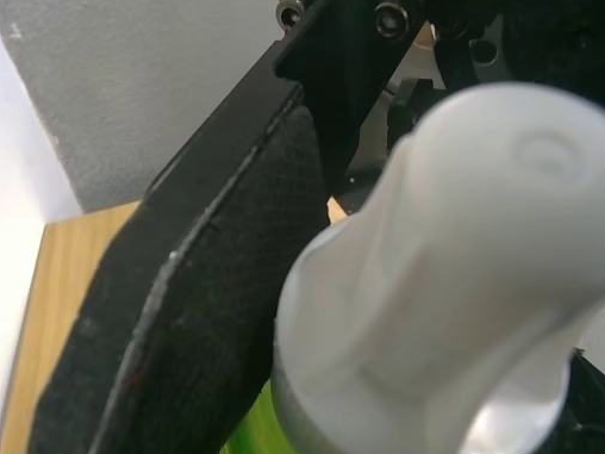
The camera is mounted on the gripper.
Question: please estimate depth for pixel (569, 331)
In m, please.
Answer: 0.048

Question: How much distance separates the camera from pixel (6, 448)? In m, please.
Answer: 0.275

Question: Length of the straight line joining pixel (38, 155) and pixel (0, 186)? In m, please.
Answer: 0.142

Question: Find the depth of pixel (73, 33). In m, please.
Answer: 0.554

